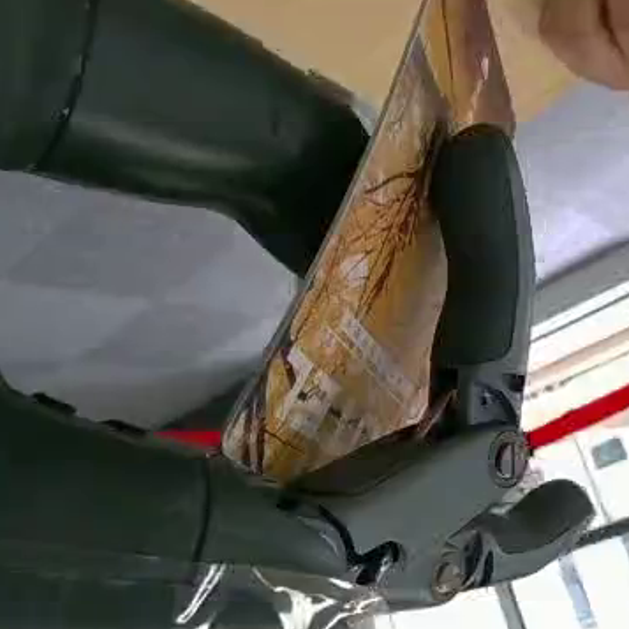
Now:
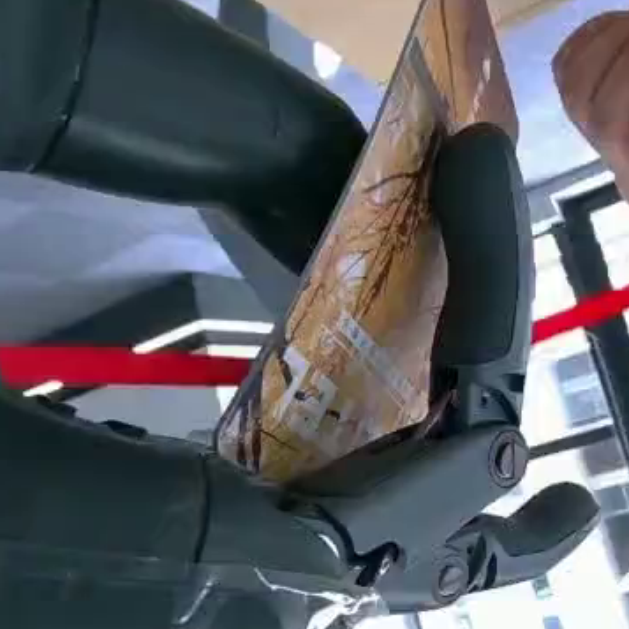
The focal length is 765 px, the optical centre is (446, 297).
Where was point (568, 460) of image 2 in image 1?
out of view
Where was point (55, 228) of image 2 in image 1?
[169, 318]
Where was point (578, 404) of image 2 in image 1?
out of view
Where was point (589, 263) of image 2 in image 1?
out of view
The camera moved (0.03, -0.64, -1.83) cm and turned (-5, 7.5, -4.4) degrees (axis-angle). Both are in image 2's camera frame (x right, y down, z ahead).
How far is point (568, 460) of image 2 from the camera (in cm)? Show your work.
In image 1: out of view, so can't triangulate
Depth ~ 321.6 cm
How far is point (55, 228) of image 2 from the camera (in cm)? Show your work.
In image 1: (169, 318)
Lens distortion: small
Corrected for the turn = (169, 318) rotated by (5, -7.5, 4.4) degrees = (50, 224)
Parallax in x = 50 - 55 = -5 px, too small to triangulate
Depth ~ 224.2 cm
